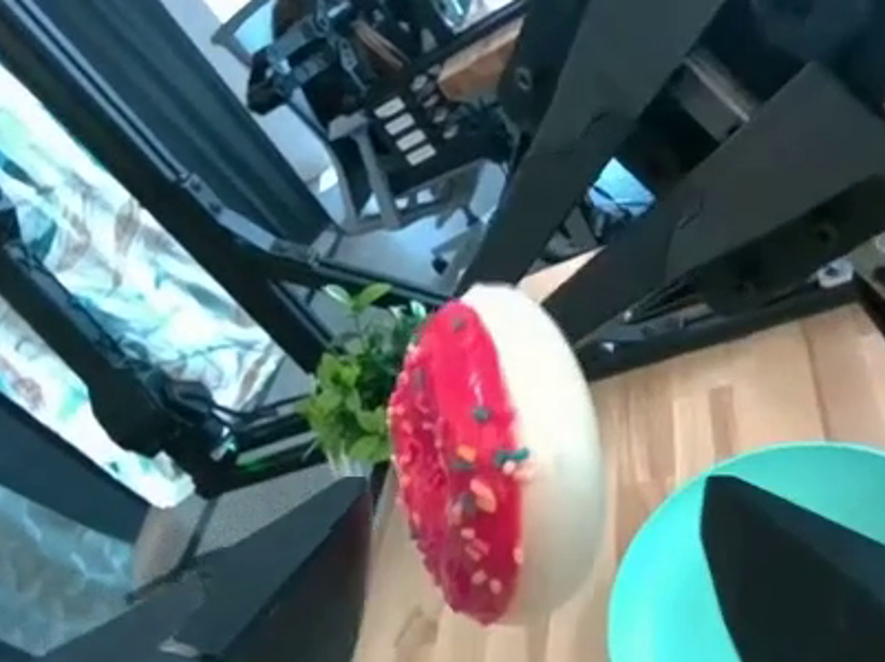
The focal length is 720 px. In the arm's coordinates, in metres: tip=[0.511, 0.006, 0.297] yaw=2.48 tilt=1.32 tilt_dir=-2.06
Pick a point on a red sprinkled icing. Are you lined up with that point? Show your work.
Red sprinkled icing: at (471, 462)
Spot straight below the gripper: (554, 515)
Error right in the image ≈ 0.000 m
Error up in the image ≈ -0.006 m (measured parallel to the ground, though from here the point appears above the landing spot)
Image right, in the arm's axes = (cos(yaw), sin(yaw)) = (cos(2.48), sin(2.48)) = (-0.789, 0.614)
Image up, in the arm's axes = (-sin(yaw), cos(yaw)) = (-0.614, -0.789)
Move = error right · image right + error up · image up = 0.000 · (-0.789, 0.614) + (-0.006) · (-0.614, -0.789) = (0.004, 0.005) m
Goal = tip + move = (0.511, 0.006) + (0.004, 0.005) = (0.515, 0.011) m
Length of the move = √(0.004² + 0.005²) = 0.006 m
Lined up (within 0.02 m)? 0.006 < 0.02, so yes
